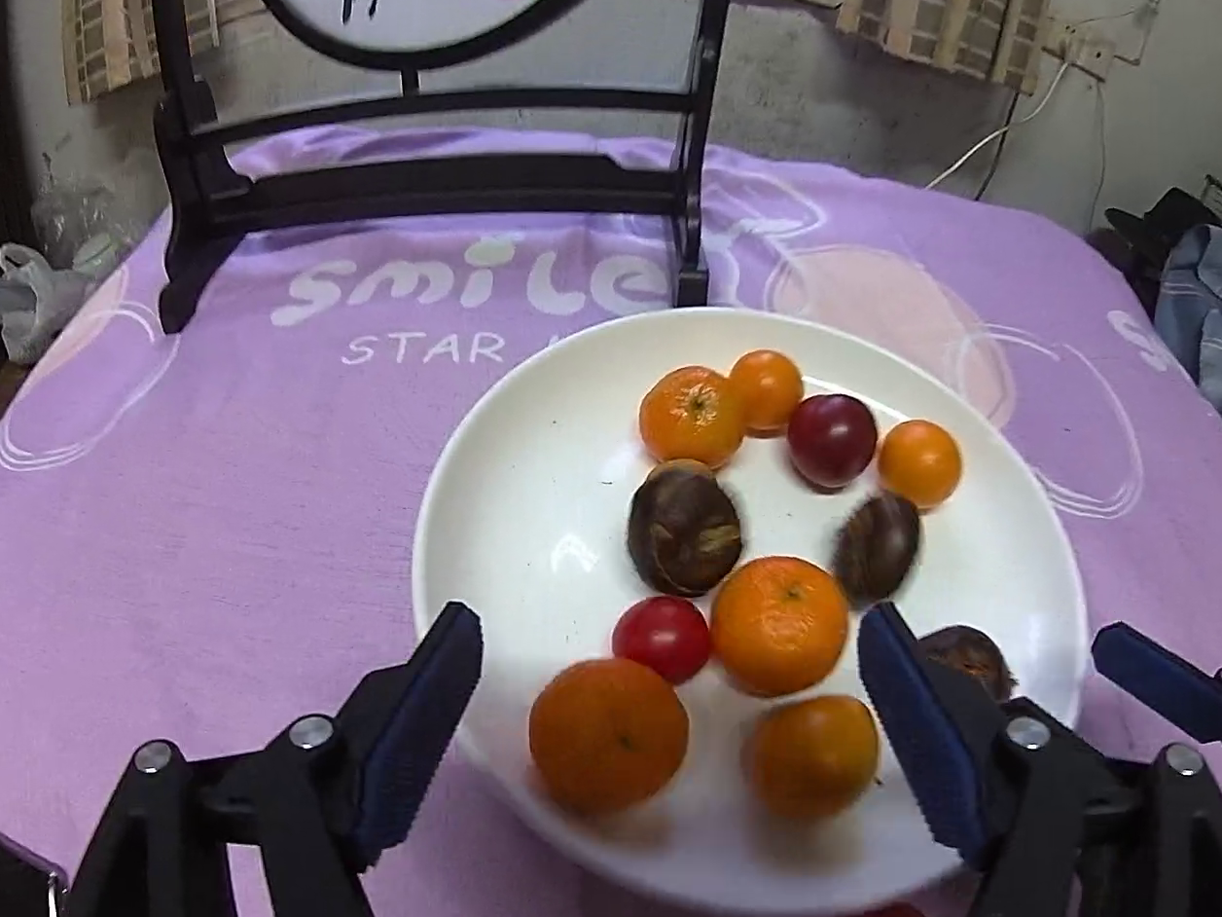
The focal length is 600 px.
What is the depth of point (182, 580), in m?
0.186
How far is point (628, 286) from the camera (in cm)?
33.4
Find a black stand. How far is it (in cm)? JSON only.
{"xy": [220, 206], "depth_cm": 30.3}
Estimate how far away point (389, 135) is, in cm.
41.3
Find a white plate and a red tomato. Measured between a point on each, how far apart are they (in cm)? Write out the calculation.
White plate: at (522, 518), depth ≈ 22.3 cm
Red tomato: at (664, 633), depth ≈ 17.5 cm
Difference in the image plane ≈ 6.2 cm
Depth difference = 22.3 − 17.5 = 4.8 cm
Straight-line distance = √(difference in the image plane² + depth difference²) = √(6.2² + 4.8²) = 7.8 cm
